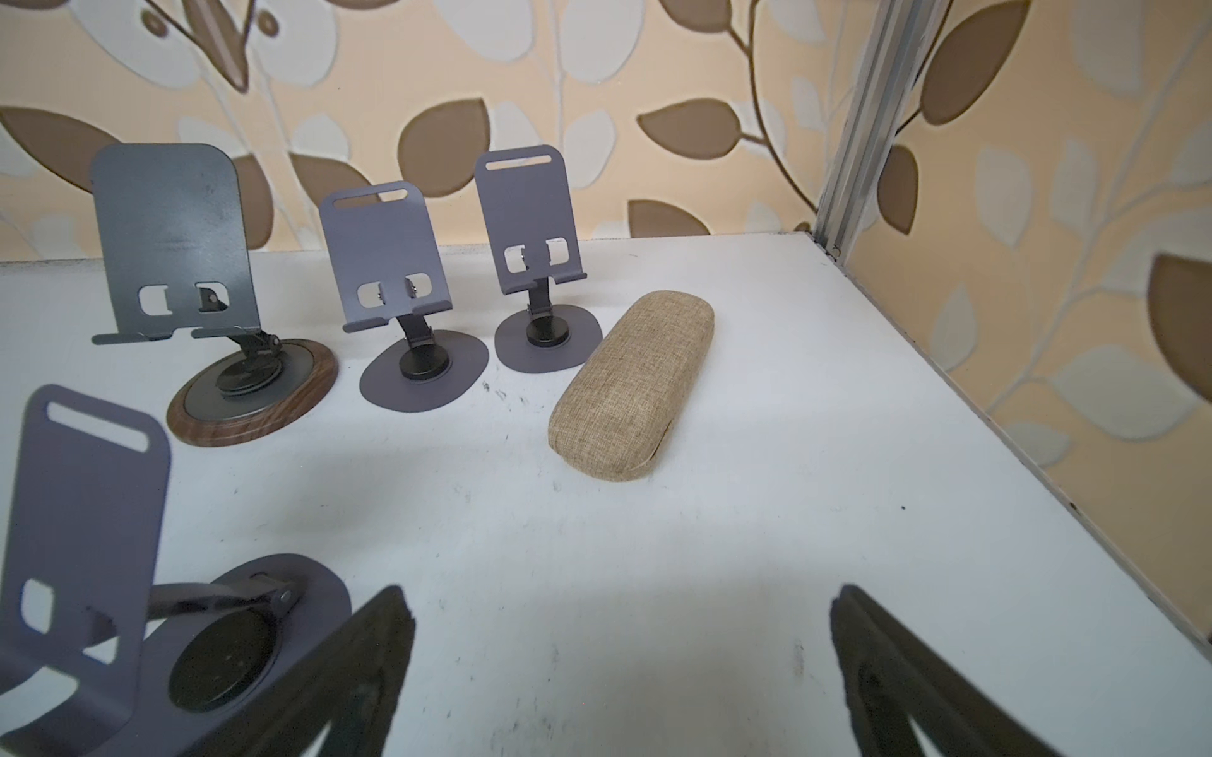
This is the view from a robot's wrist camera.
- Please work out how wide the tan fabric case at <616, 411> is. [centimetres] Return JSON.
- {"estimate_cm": 6.1}
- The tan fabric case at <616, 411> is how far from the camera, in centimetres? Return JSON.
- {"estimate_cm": 22.8}
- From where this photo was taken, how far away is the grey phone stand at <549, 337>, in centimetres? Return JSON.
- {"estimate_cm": 32.4}
